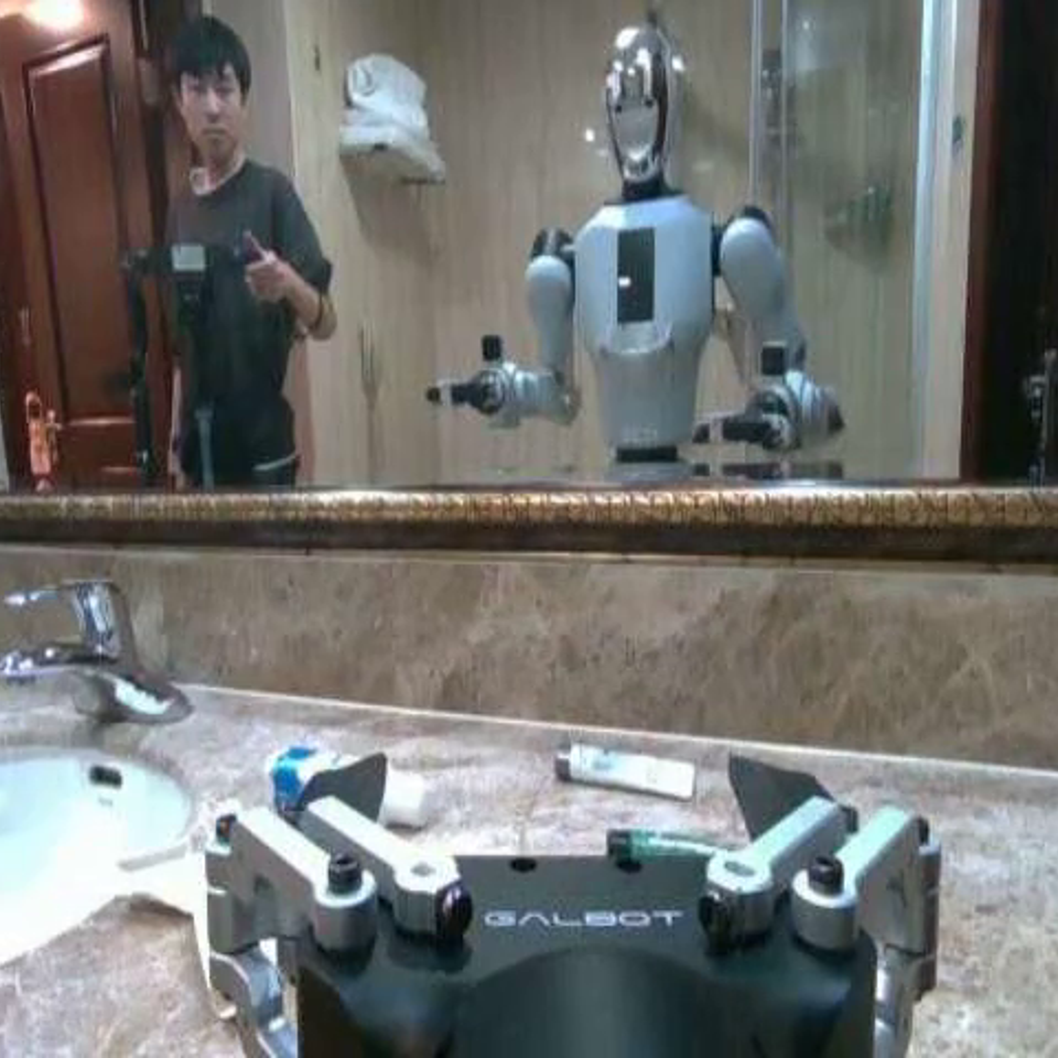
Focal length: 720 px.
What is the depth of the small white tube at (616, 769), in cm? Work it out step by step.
Actual span ≈ 11.5 cm
Opposite edges: (555, 759), (695, 782)
Span in the image = √((695 − 555)² + (782 − 759)²) = 142 px
Depth = focal length × actual span ÷ span in the image = 720 × 11.5 ÷ 142 = 58.3 cm
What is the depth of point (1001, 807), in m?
0.523
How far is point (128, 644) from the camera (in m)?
0.786
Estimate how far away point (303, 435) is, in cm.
209.4
